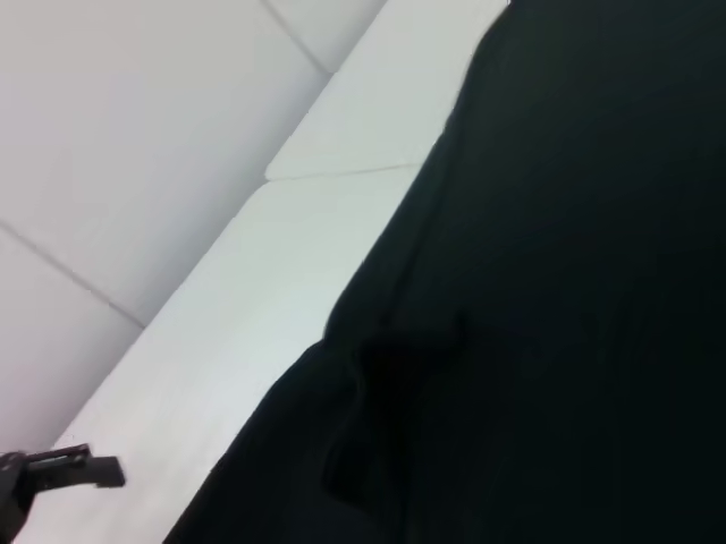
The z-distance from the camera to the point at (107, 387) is twenty-seven inches.
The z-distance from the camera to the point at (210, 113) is thirty-two inches.
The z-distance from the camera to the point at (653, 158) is sixteen inches.
